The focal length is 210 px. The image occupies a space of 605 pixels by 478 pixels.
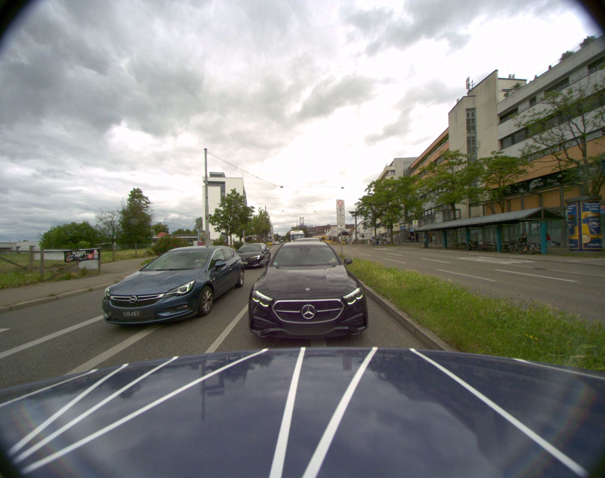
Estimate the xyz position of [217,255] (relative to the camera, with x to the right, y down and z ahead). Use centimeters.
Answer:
(-234, 38, 579)

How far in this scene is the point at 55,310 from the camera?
5723 millimetres

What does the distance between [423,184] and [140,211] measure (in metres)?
62.6

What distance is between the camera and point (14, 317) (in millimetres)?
5280

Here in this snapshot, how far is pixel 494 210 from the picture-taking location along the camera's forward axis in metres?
29.8

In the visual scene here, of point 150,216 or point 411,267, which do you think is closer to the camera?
point 411,267

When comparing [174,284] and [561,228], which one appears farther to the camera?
[561,228]

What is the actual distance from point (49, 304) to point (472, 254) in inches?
1068

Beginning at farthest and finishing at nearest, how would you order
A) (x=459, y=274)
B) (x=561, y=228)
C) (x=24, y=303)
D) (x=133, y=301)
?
(x=561, y=228)
(x=459, y=274)
(x=24, y=303)
(x=133, y=301)

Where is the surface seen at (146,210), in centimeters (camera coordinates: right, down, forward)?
(-3988, -780, 5397)

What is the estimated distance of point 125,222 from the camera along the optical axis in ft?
150

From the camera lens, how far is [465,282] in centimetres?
807

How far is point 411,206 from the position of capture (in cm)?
3679

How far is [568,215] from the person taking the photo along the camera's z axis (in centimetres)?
1552

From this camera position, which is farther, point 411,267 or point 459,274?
point 411,267

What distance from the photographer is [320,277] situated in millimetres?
3921

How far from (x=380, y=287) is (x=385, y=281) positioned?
0.29 meters

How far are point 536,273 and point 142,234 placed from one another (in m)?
60.8

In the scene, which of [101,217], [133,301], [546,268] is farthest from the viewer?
[101,217]

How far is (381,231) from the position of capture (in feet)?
236

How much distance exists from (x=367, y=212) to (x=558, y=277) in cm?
3284

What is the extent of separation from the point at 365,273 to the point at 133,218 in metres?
58.2

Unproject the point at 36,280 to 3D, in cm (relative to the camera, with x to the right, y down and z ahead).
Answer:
(-1014, 150, 805)
